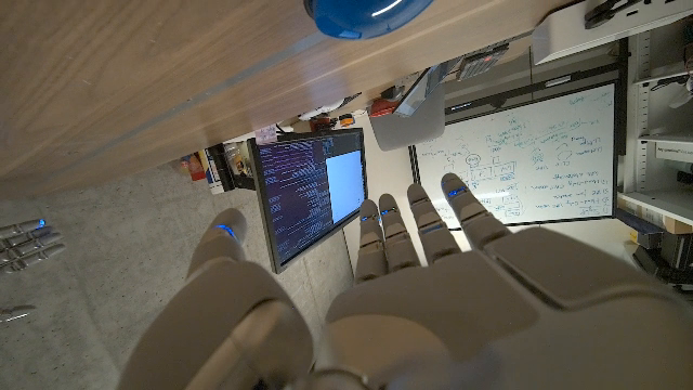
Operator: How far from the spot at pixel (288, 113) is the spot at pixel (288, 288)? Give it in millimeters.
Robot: 1506
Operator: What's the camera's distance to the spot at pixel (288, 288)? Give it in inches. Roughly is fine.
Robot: 69
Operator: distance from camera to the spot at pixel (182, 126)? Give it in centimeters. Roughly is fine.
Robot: 38
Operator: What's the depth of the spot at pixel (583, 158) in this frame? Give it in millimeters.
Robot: 1522
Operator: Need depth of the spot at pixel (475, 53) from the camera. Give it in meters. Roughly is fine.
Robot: 0.71
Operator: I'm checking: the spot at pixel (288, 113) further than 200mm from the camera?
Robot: Yes.
